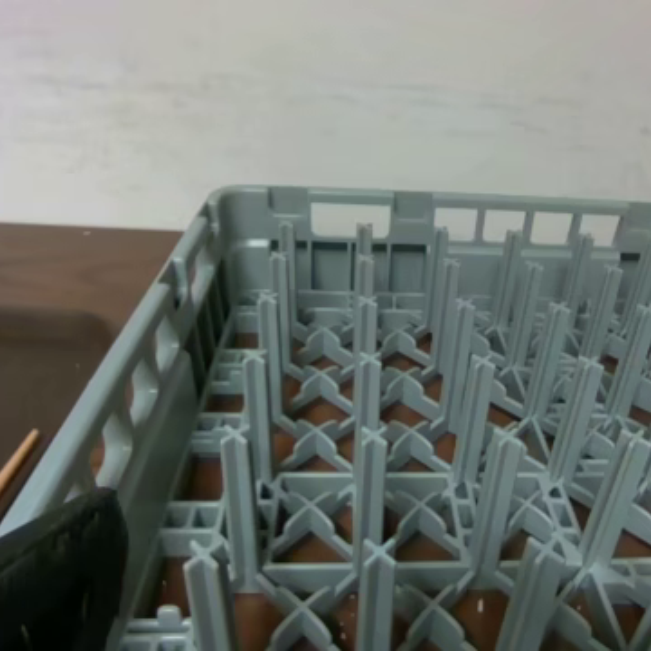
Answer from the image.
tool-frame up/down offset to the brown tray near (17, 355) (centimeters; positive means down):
11.7
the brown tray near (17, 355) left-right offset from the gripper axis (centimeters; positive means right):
-26.9
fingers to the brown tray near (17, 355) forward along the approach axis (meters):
0.283
